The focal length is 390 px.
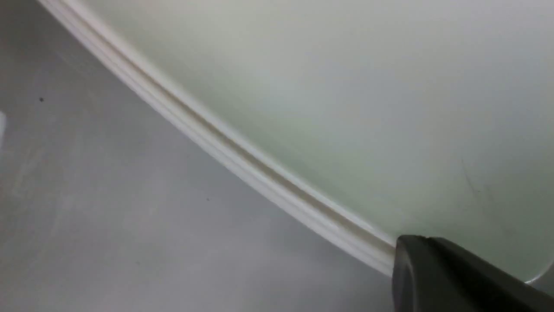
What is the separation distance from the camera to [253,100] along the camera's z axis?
141 mm

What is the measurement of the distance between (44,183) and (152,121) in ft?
0.137

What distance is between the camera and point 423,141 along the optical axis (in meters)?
0.147

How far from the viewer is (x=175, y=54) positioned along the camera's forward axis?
0.136m

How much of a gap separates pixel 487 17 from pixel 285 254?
126 mm

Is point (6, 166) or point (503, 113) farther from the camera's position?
point (503, 113)

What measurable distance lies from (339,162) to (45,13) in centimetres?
11.4

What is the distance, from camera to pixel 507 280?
8.9cm

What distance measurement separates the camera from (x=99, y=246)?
14.2 cm

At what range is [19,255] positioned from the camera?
0.134 metres

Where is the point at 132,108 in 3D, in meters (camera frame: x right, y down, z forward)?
(-0.054, -0.019, 0.145)

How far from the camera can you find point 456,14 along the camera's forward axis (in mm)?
155

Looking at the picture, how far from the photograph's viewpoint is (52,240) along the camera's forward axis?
0.137 m

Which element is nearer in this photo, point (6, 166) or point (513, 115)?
point (6, 166)

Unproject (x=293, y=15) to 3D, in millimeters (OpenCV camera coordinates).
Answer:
(5, -54, 145)

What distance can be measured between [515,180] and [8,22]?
187 millimetres

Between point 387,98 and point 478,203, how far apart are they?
0.166 ft

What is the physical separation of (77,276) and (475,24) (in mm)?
177

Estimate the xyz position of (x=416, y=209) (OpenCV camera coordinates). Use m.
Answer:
(0.050, 0.017, 0.141)

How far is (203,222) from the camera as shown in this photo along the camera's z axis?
155 millimetres
